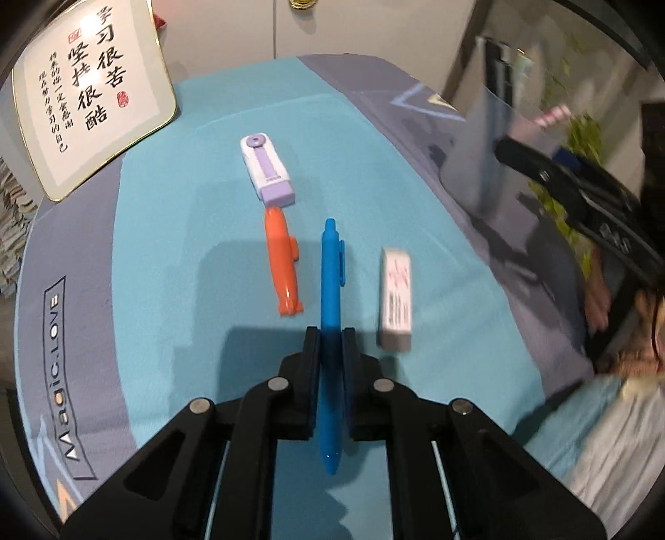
Depth to the blue pen at (331,282), please. -> 13.5cm
the spot at pixel (490,191) vs the white eraser at (397,299), which is further away -> The spot at pixel (490,191)
From where the camera stands, is the orange pen at (283,262) or the spot at pixel (430,174) closer? -> The orange pen at (283,262)
What distance is the teal mat at (174,257) from the camera at? -> 14.2cm
is the camera less than 10cm away from the spot at pixel (291,74) -> No
